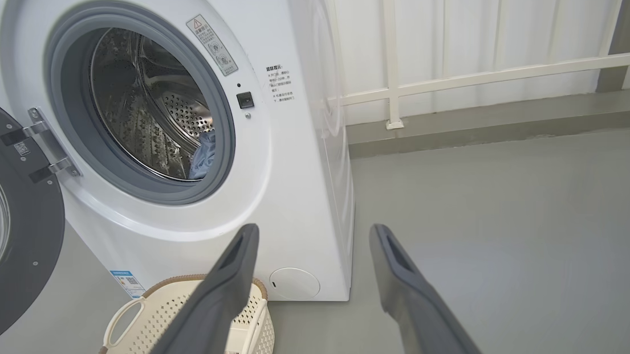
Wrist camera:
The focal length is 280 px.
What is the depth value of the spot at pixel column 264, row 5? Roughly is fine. 327 mm
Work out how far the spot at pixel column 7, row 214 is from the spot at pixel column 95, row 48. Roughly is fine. 311 mm
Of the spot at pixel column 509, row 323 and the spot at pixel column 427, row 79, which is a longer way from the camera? The spot at pixel column 427, row 79
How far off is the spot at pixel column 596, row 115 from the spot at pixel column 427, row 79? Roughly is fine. 614 mm
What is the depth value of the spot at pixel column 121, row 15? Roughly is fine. 365 mm
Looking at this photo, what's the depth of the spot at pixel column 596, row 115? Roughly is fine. 1029 mm
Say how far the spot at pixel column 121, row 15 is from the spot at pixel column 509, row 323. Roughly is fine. 788 mm
